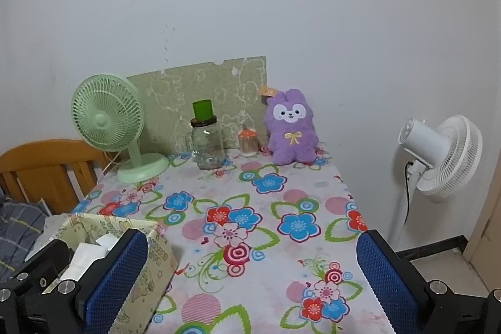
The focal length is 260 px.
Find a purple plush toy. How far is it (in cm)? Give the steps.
Location: (289, 116)
Edges: (268, 130), (312, 123)
Size in the image = sqrt((312 - 268)**2 + (130 - 123)**2) = 45 px
Physical size ~ 12.4 cm
Depth = focal length * physical size / size in the image = 260 * 12.4 / 45 = 71.6 cm
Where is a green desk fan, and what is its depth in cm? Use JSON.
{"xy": [107, 112], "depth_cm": 56.3}
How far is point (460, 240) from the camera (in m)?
1.029
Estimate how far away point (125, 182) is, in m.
0.701
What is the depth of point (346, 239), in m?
0.415
